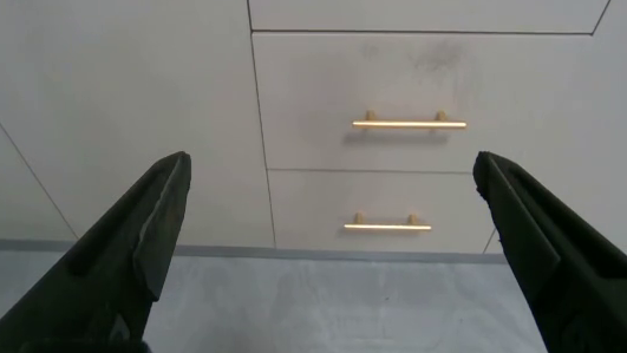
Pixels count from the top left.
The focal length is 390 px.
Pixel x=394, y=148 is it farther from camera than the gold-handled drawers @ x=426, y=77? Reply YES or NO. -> YES
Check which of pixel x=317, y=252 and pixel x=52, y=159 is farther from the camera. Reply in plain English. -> Of pixel x=317, y=252 and pixel x=52, y=159, the camera is farther from pixel x=317, y=252.
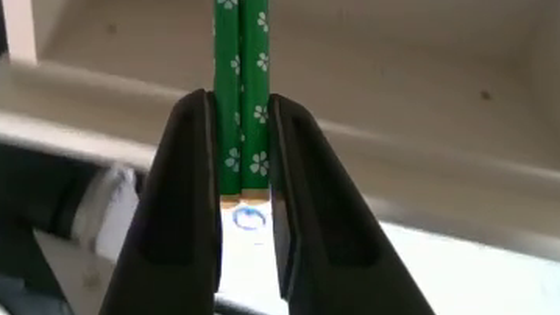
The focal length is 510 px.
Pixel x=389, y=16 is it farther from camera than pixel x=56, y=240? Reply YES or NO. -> YES
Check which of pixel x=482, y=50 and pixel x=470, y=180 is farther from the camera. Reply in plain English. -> Of pixel x=482, y=50 and pixel x=470, y=180, the camera is farther from pixel x=482, y=50.
